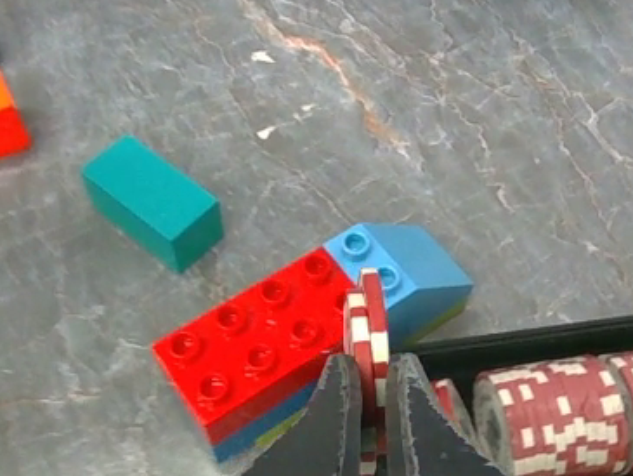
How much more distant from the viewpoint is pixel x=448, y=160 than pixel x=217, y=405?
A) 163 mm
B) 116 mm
B
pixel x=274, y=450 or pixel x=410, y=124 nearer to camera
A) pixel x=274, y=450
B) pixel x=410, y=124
A
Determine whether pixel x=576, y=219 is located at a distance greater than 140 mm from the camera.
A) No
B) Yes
B
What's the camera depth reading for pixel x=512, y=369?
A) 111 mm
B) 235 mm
B
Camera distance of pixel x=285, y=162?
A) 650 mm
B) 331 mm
B
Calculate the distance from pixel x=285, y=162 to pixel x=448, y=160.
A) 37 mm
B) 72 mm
B
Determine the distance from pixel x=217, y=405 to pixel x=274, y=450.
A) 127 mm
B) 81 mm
A
